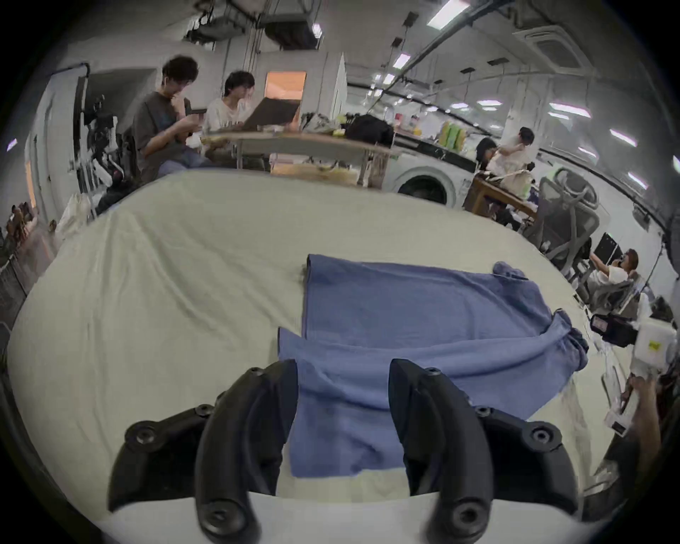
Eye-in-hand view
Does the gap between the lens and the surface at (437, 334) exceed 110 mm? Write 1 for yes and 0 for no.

1

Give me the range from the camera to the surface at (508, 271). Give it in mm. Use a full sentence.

From the lens, the surface at (508, 271) is about 374 mm away.

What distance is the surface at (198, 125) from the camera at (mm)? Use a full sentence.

Along the camera's viewing axis, the surface at (198, 125) is 804 mm out.

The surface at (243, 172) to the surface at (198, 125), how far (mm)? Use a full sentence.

From the surface at (243, 172) to the surface at (198, 125) it is 635 mm.

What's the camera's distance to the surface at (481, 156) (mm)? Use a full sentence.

From the viewpoint of this photo, the surface at (481, 156) is 1474 mm away.

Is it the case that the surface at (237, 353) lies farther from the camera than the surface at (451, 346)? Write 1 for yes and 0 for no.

0

